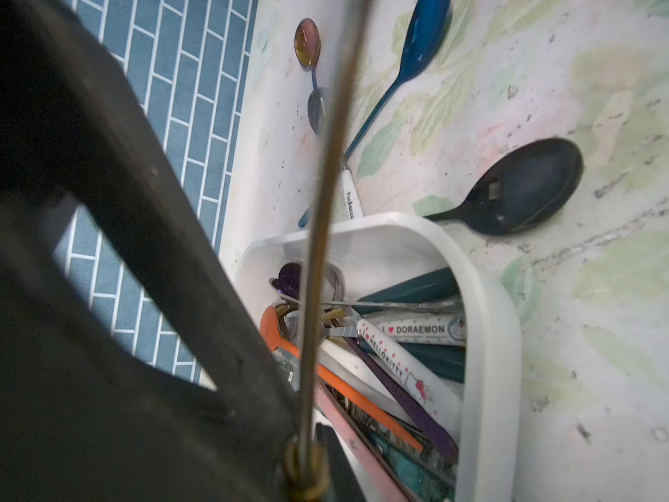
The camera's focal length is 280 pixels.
[request] whether the spot at pixel (212, 76) is farther from the viewer than the spot at pixel (394, 226)
(yes/no)
[reply] Yes.
[request] If you measured from the camera, would the spot at pixel (497, 44) or the spot at pixel (324, 448) be closer?
[reply] The spot at pixel (324, 448).
[request] So how far away from us is the spot at pixel (568, 165) in this picture?
[reply] 13.6 centimeters.
[request] Distance from the spot at pixel (394, 226) to the spot at pixel (324, 448)?
[reply] 9.4 centimeters.
[request] Find the distance between the spot at pixel (349, 166) and the camera.
[reply] 26.1 centimeters.
[request] What's the depth of the spot at pixel (323, 347) in this frame?
[reply] 22.5 centimeters.
[request] Please determine how far apart the spot at pixel (497, 44) and the spot at pixel (212, 76) are.
[reply] 60.0 centimeters.
